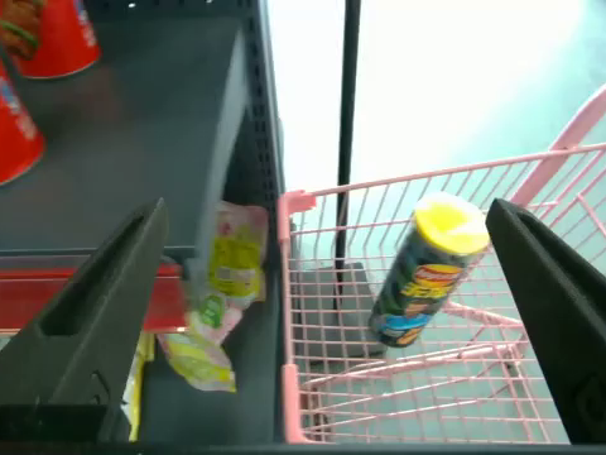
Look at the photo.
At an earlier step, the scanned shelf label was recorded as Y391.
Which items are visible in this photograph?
Wire basket, cylindrical can, red containers, plastic packets, dark shelving
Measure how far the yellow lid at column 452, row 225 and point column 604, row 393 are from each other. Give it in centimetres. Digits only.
28.0
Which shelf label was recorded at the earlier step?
Y391
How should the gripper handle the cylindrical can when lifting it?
Grip its sides gently and evenly
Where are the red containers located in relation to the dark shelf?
On top of the shelf
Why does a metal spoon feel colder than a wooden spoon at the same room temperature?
Metal conducts heat away from the hand more quickly than wood does.
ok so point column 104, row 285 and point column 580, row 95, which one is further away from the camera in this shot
point column 580, row 95
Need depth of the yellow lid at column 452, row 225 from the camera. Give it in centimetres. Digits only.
34.4
